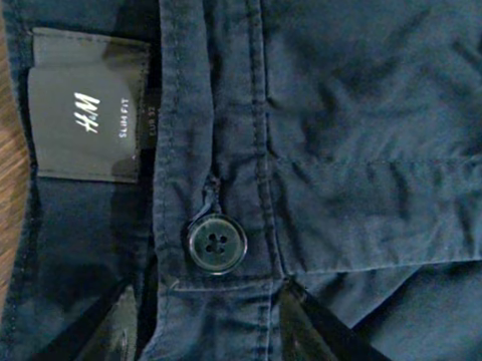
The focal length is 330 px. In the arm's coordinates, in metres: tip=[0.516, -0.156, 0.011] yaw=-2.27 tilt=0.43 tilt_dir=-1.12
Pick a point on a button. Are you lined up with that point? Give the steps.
Button: pixel (216, 245)
Where the gripper would land: (204, 290)
Offset right in the image ≈ 0.004 m
Offset up in the image ≈ 0.014 m
Image right, in the arm's axes = (cos(yaw), sin(yaw)) = (cos(-2.27), sin(-2.27)) = (-0.644, -0.765)
Image up, in the arm's axes = (-sin(yaw), cos(yaw)) = (0.765, -0.644)
Move = offset right × image right + offset up × image up = 0.004 × (-0.644, -0.765) + 0.014 × (0.765, -0.644) = (0.008, -0.012) m
New position = tip + move = (0.516, -0.156) + (0.008, -0.012) = (0.524, -0.168) m
Distance to move = √(0.008² + (-0.012)²) = 0.014 m
Lined up (within 0.02 m)? 0.014 < 0.02, so yes
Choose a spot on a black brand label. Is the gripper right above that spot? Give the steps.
Black brand label: pixel (86, 118)
Where the gripper would land: (204, 290)
Offset right in the image ≈ -0.034 m
Offset up in the image ≈ 0.051 m
Image right, in the arm's axes = (cos(yaw), sin(yaw)) = (cos(-2.27), sin(-2.27)) = (-0.644, -0.765)
Image up, in the arm's axes = (-sin(yaw), cos(yaw)) = (0.765, -0.644)
Move = offset right × image right + offset up × image up = -0.034 × (-0.644, -0.765) + 0.051 × (0.765, -0.644) = (0.061, -0.007) m
New position = tip + move = (0.516, -0.156) + (0.061, -0.007) = (0.577, -0.163) m
Distance to move = √(0.061² + (-0.007)²) = 0.061 m
Lined up (within 0.02 m)? 0.061 ≥ 0.02, so no
